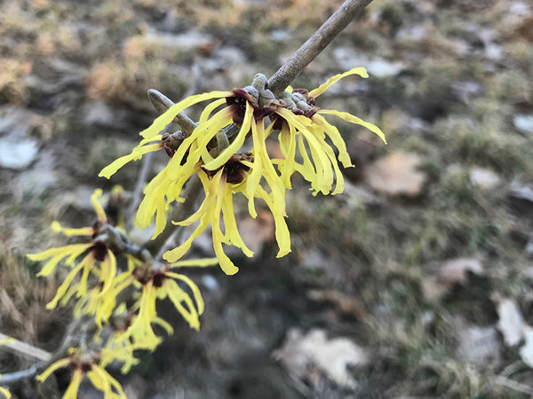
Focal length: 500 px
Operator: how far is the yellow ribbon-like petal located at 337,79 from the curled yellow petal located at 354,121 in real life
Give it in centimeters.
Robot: 1.2
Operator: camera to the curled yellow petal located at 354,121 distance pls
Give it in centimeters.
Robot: 12.4
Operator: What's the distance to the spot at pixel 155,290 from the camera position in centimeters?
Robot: 16.1
